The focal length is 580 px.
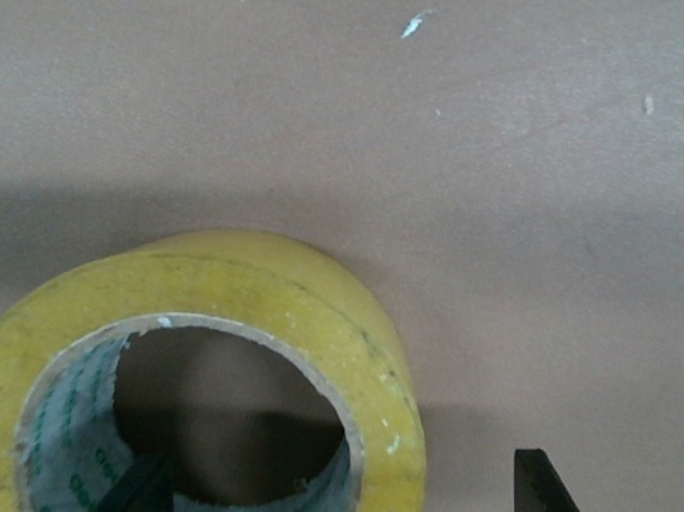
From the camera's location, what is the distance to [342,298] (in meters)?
0.13

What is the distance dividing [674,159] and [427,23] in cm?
8.1

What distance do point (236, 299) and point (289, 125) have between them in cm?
6.0

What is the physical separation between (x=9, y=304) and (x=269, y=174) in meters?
0.08

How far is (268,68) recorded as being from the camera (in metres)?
0.16

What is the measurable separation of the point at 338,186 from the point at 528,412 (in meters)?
0.09

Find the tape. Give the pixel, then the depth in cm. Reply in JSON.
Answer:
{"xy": [184, 406], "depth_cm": 17.9}

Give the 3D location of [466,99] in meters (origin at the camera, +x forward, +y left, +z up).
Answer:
(0.160, -0.035, 0.044)

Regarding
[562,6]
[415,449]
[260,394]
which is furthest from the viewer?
[260,394]

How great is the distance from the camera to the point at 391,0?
157 millimetres

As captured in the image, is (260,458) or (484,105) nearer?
(484,105)

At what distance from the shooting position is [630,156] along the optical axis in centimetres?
16.0

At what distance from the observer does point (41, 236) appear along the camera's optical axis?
17.0 centimetres

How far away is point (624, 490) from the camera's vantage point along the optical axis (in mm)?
173

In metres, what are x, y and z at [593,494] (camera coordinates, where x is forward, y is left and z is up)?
(0.174, -0.077, -0.074)

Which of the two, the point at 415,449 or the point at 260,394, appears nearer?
the point at 415,449

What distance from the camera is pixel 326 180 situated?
165 millimetres

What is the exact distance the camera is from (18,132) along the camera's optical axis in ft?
0.55
